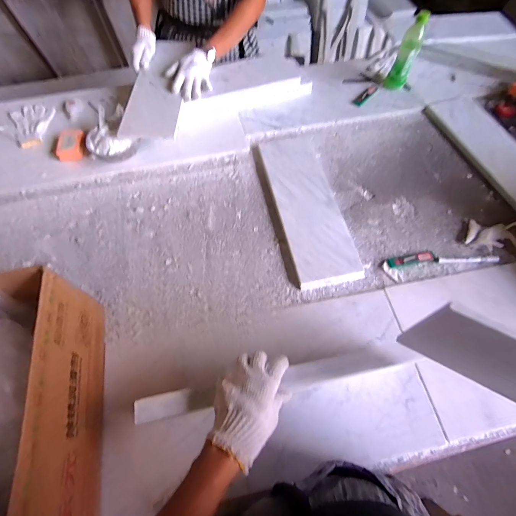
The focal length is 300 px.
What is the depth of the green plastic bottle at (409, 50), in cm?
93.4
